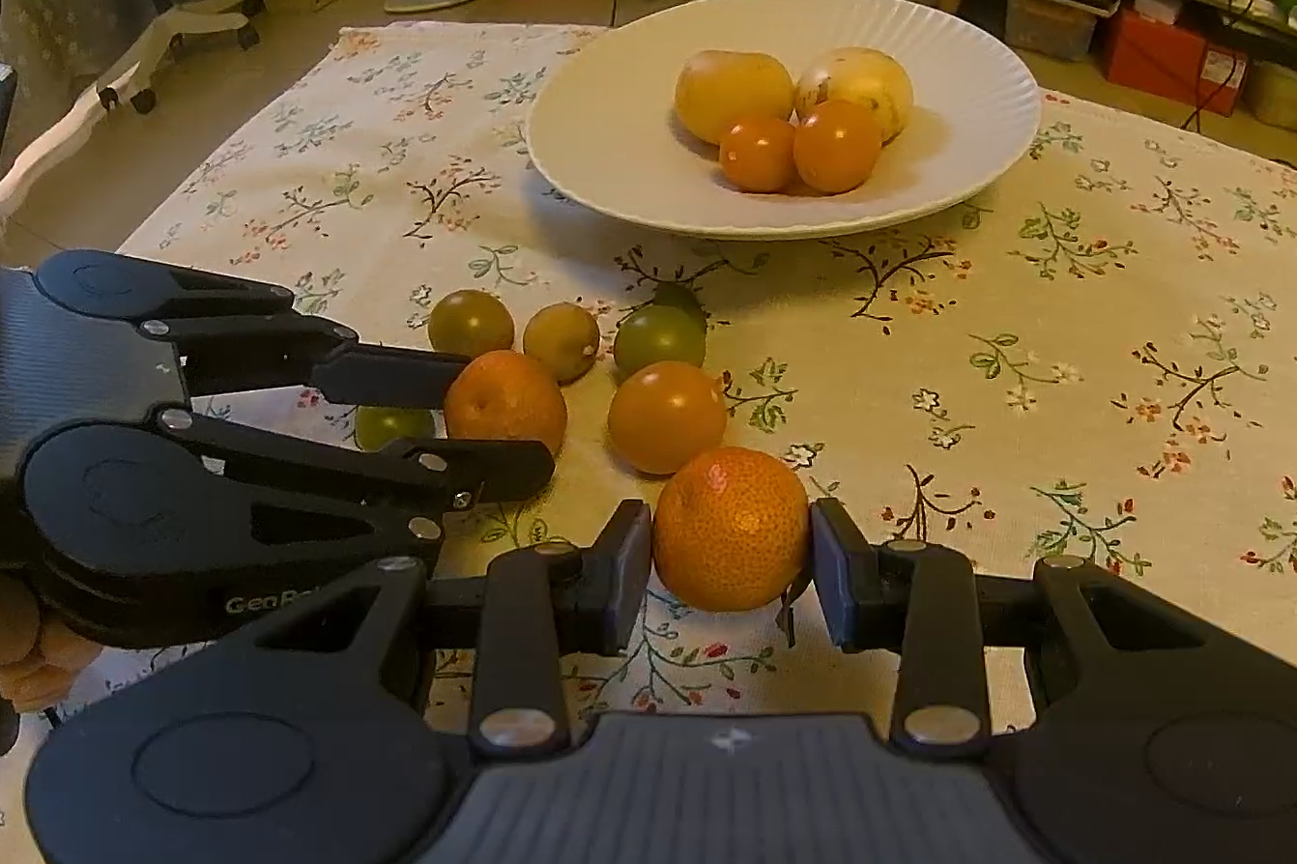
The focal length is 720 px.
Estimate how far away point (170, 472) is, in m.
0.102
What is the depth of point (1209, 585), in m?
0.170
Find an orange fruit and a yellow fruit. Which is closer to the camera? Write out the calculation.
Orange fruit: pixel (732, 520), depth ≈ 13.0 cm
Yellow fruit: pixel (721, 88), depth ≈ 27.9 cm
Compare the depths: 13.0 < 27.9
Answer: orange fruit
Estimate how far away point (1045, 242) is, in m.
0.266
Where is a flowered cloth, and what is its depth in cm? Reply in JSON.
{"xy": [1171, 359], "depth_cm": 22.5}
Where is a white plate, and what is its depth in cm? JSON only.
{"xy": [602, 131], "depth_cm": 29.2}
